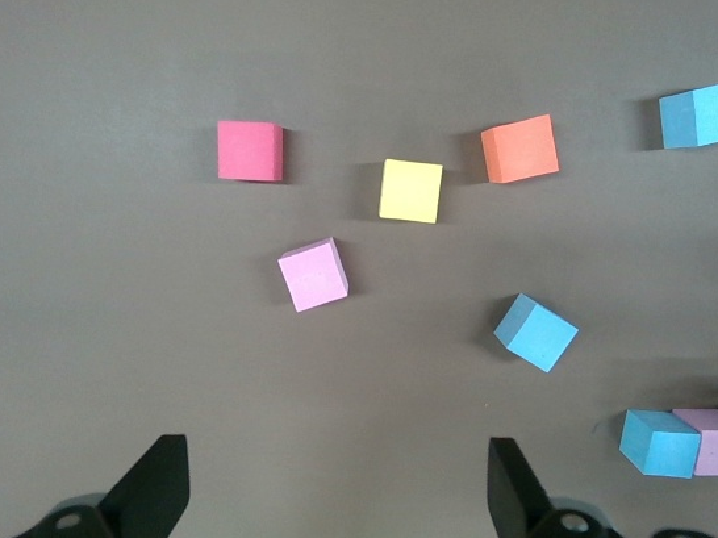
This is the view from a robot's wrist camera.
Edge to edge, the pink block located at x=250, y=144 spans 6.6 cm.
The camera is separated from the light blue foam cube located at x=659, y=442 by 61.0 cm.
